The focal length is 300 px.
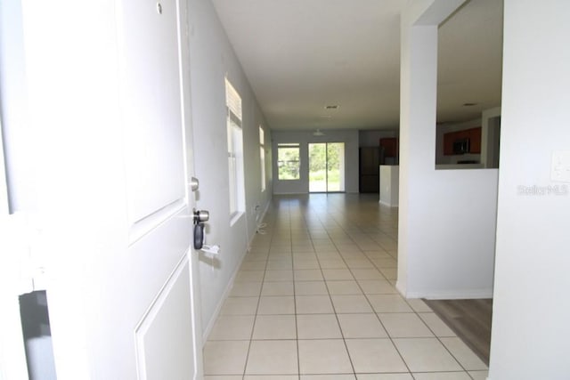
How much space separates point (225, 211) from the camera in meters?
2.91

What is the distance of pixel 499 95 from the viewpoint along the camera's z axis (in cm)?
625

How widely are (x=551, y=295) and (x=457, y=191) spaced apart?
1.56m

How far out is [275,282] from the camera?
3.09 m

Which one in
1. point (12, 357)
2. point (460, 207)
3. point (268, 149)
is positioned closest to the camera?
point (12, 357)

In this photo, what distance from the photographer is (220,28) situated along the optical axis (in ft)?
9.21

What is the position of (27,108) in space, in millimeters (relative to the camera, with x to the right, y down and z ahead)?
(-451, -143, 529)

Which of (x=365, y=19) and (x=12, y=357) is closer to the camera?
(x=12, y=357)

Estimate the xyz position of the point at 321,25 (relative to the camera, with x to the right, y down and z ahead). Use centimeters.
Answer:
(34, -157, 288)

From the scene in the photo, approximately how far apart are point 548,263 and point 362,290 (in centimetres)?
185

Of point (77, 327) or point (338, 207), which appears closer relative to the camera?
point (77, 327)

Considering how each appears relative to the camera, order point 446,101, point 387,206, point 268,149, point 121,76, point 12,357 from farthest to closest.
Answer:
point 268,149 > point 387,206 > point 446,101 > point 121,76 > point 12,357

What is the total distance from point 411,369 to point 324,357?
0.50m

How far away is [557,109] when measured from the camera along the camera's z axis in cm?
112

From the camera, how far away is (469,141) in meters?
10.3

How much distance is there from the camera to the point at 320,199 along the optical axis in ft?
33.6

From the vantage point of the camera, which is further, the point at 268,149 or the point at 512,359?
the point at 268,149

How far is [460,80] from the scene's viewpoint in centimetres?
507

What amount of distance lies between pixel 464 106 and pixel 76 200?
8.75 m

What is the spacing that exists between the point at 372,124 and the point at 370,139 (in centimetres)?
212

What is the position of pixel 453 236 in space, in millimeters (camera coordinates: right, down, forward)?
(1465, 402, 2625)

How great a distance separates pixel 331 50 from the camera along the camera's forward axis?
3.53 metres

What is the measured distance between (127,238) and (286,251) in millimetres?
3674
